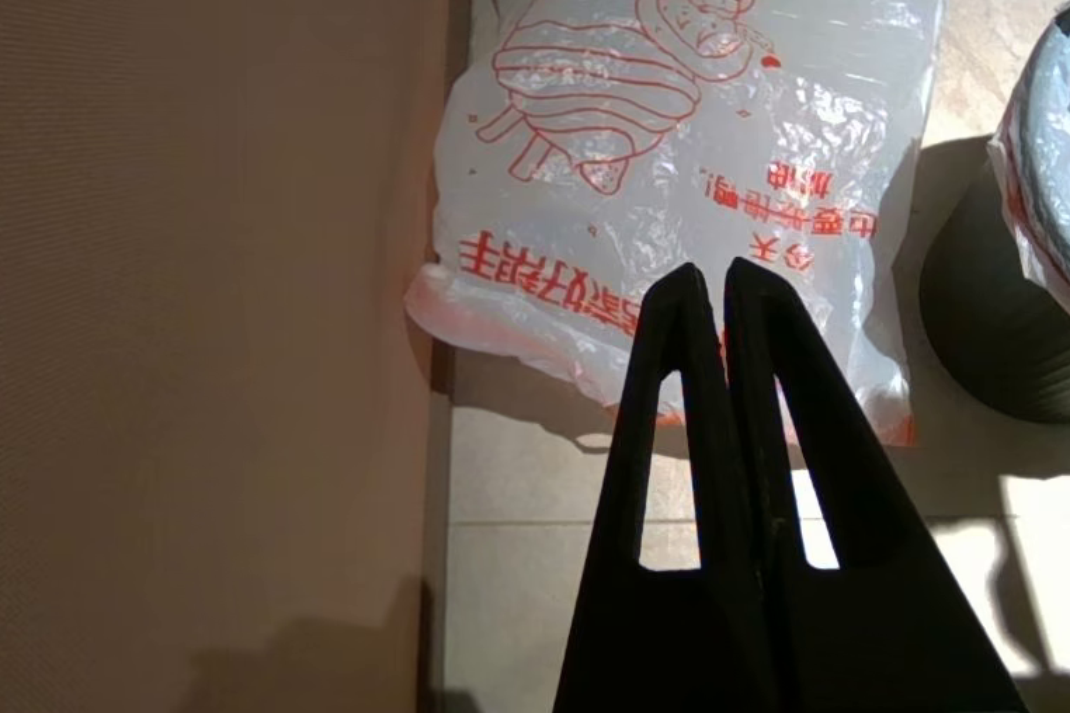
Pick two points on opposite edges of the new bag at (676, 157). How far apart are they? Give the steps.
True span ≈ 37.0 cm
Endpoints: (442, 129), (912, 186)
Span in pixels = √((912 - 442)² + (186 - 129)²) = 473 px
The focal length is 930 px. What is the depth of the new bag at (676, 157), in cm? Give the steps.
Depth = focal length · true span / span in pixels = 930 · 37.0 / 473 = 72.7 cm
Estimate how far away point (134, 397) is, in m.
0.28
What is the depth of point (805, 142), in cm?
72.2
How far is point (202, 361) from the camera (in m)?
0.32
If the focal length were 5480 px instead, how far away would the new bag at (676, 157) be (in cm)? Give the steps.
Depth = focal length · true span / span in pixels = 5480 · 37.0 / 473 = 428.7 cm
